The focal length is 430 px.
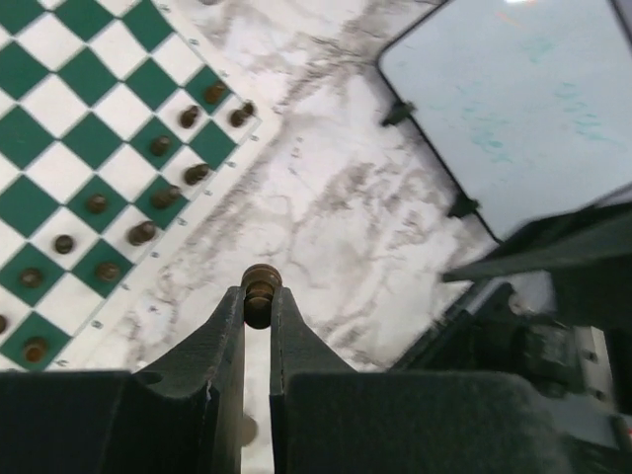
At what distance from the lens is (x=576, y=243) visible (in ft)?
0.630

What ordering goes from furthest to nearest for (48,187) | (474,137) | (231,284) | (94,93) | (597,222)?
(474,137) → (231,284) → (94,93) → (48,187) → (597,222)

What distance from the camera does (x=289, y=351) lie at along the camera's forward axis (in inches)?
3.46

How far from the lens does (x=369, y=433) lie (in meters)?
0.032

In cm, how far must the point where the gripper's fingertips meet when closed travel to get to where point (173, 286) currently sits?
24.6

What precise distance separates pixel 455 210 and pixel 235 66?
32.5 cm

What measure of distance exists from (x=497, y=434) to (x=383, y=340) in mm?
478

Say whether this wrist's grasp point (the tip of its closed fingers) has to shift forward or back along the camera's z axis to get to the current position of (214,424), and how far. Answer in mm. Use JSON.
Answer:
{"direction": "back", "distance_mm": 90}

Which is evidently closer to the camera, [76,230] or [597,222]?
[597,222]

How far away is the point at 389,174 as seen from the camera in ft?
1.697

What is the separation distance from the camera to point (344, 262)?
18.58 inches

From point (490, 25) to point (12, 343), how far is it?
1.714ft

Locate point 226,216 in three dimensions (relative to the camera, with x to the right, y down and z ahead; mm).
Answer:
(-85, -19, 400)

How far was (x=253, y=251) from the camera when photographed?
1.354 ft

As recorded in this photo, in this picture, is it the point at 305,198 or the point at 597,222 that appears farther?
the point at 305,198

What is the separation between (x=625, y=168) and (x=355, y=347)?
365 millimetres

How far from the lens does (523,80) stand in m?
0.475

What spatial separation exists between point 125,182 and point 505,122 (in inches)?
16.15

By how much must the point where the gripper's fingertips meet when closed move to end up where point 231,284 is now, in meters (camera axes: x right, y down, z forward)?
(-0.061, 0.025, 0.250)

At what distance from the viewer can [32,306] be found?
1.004ft

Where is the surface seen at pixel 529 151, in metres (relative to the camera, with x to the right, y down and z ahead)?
(0.245, -0.098, 0.513)

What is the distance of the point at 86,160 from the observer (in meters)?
0.333

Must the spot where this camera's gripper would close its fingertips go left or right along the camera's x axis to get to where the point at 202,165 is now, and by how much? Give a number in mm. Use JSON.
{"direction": "left", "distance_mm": 75}

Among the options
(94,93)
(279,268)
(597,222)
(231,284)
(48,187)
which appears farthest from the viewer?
(279,268)

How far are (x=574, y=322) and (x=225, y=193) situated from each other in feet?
0.949

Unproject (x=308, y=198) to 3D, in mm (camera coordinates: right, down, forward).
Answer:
(-9, -40, 452)
